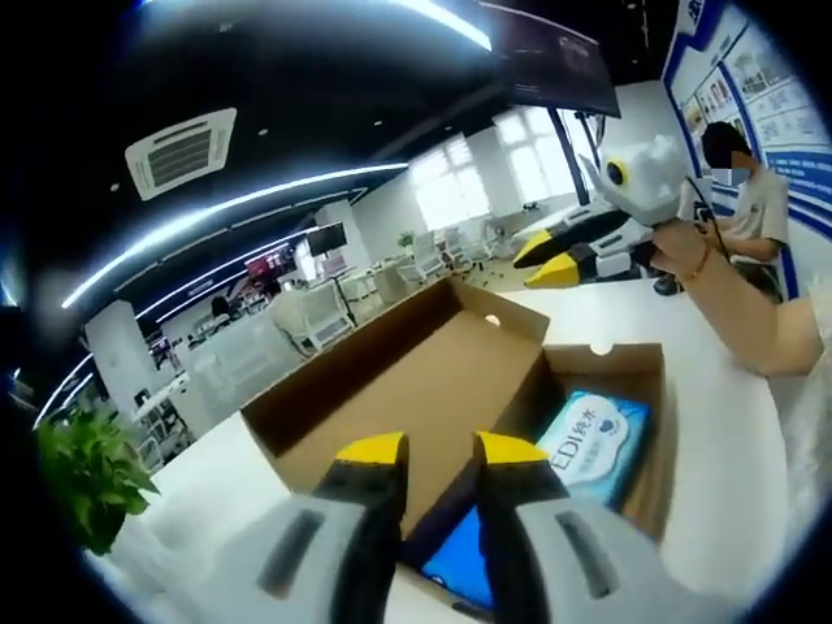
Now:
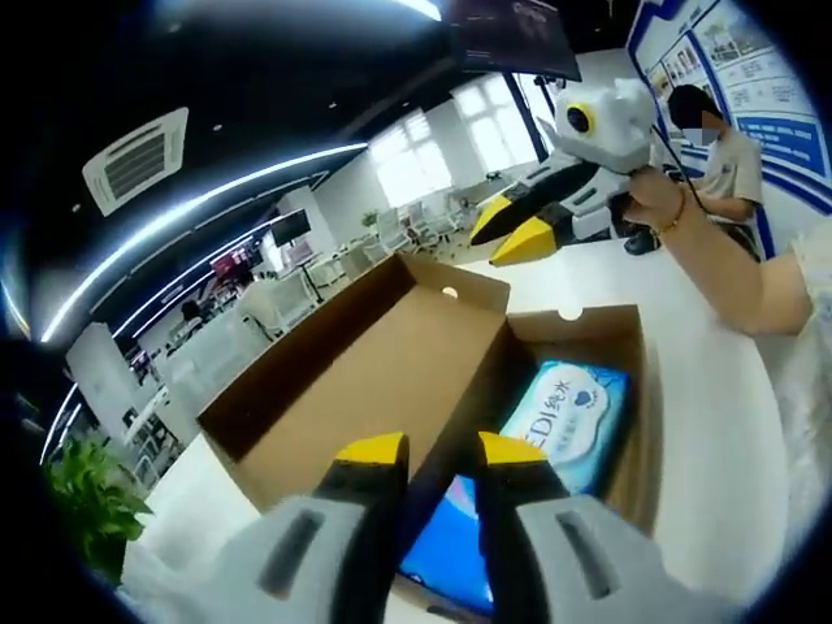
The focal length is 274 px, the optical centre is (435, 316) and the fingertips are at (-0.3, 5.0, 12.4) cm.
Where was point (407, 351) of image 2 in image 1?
[450, 372]
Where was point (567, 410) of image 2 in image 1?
[592, 435]
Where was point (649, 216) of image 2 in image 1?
[672, 266]
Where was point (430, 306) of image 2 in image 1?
[474, 332]
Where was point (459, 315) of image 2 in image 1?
[500, 343]
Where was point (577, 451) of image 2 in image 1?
[598, 472]
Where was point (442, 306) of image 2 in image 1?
[484, 333]
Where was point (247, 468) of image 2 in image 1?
[285, 465]
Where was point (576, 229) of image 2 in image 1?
[599, 268]
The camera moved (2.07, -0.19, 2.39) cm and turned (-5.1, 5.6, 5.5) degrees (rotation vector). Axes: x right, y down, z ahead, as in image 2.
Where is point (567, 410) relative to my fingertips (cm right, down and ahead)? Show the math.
Same point in image 1: (592, 435)
Lens distortion: too large to triangulate
Depth by eye ≈ 20.2 cm
Right of the camera ≈ 11.1 cm
Down from the camera ≈ 7.9 cm
From the fingertips = (right, down, depth) − fingertips = (11.1, 7.9, 20.2) − (-0.3, 5.0, 12.4) = (11.4, 2.9, 7.8) cm
Between the fingers? no
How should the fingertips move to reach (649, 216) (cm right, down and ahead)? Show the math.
Same point in image 1: (672, 266)
Lens distortion: too large to triangulate
Depth by eye ≈ 17.6 cm
Right of the camera ≈ 19.0 cm
Down from the camera ≈ -8.9 cm
From the fingertips = (right, down, depth) − fingertips = (19.0, -8.9, 17.6) − (-0.3, 5.0, 12.4) = (19.3, -13.9, 5.2) cm
Between the fingers? no
